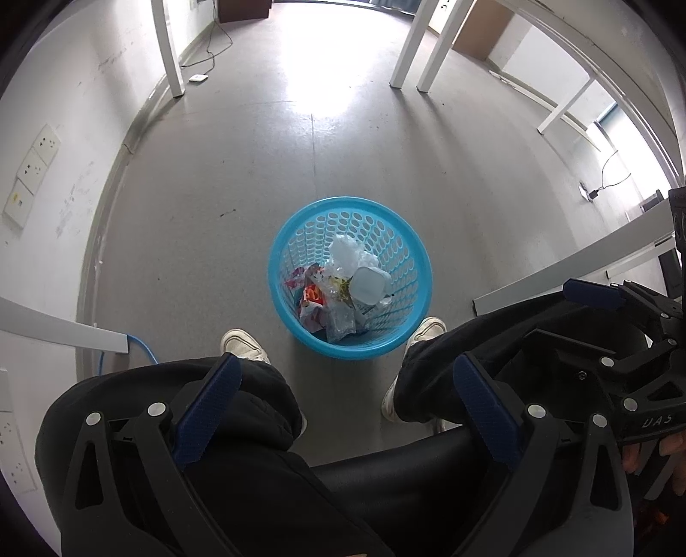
What's the depth to the spot at x=203, y=414? A rough figure will do.
The camera is 7 cm from the spot at x=203, y=414.
Point to a blue perforated plastic basket.
x=283, y=240
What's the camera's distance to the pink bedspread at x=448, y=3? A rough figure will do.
I can't find the pink bedspread in this picture.
Q: distance between the spot at x=152, y=339 and the spot at x=147, y=348? A rough figure will do.
I get 3 cm.
